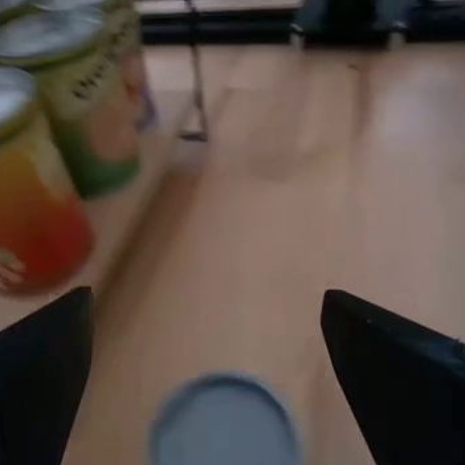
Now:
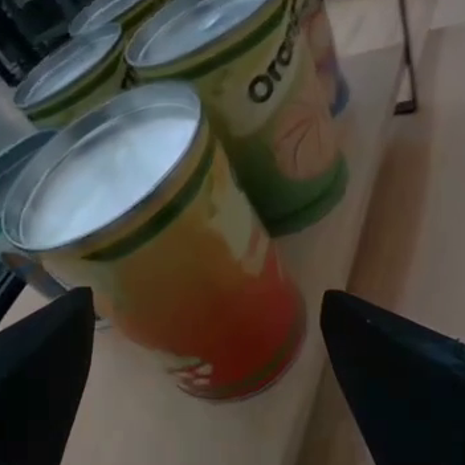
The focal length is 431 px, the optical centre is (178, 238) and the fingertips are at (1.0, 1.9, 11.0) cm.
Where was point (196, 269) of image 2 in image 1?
[18, 185]
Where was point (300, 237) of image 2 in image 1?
[99, 202]
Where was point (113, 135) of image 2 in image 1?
out of view
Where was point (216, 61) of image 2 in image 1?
[52, 64]
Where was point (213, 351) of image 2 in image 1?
[25, 253]
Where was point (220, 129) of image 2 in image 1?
[47, 109]
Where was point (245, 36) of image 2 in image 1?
[74, 54]
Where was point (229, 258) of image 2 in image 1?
[40, 182]
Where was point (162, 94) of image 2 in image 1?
[10, 76]
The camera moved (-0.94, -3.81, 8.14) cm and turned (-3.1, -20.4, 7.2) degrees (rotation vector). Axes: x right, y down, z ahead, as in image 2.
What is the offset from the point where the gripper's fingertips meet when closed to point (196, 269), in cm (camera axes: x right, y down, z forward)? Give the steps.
Same point in image 1: (18, 185)
Lens distortion: small
Without the rotation = (18, 185) rotated by (3.1, 20.4, -7.2) degrees = (171, 175)
Disparity in y = 175 - 269 = -94 px
Pixels from centre = 175 - 238 = -63 px
Depth = (focal length * move down - pixels from centre * move ahead) / disparity = (431 * (-3.81) - (-63) * 8.14) / (-94) = (-1642.11 - (-512.82)) / (-94) = -1129.29 / (-94) = 12.0 cm
Right of the camera = (x - centre x) * depth / focal length = (196 - 178) * 12.0 / 431 = 0.5 cm
Down from the camera = (y - centre y) * depth / focal length = (269 - 238) * 12.0 / 431 = 0.9 cm
From the fingertips = (right, down, depth) - fingertips = (0.5, 0.9, 12.0) - (1.0, 1.9, 11.0) = (-0.5, -1.0, 1.0) cm
Between the fingers? maybe
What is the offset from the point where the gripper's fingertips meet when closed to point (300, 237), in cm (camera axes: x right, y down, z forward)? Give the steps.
Same point in image 1: (99, 202)
Lens distortion: small
Without the rotation = (99, 202) rotated by (3.1, 20.4, -7.2) degrees = (248, 179)
Disparity in y = 179 - 237 = -58 px
Pixels from centre = 179 - 238 = -59 px
Depth = (focal length * move down - pixels from centre * move ahead) / disparity = (431 * (-3.81) - (-59) * 8.14) / (-58) = (-1642.11 - (-480.26)) / (-58) = -1161.85 / (-58) = 20.0 cm
Right of the camera = (x - centre x) * depth / focal length = (300 - 178) * 20.0 / 431 = 5.7 cm
Down from the camera = (y - centre y) * depth / focal length = (237 - 238) * 20.0 / 431 = 0.0 cm
From the fingertips = (right, down, depth) - fingertips = (5.7, 0.0, 20.0) - (1.0, 1.9, 11.0) = (4.7, -1.9, 9.0) cm
Between the fingers? no
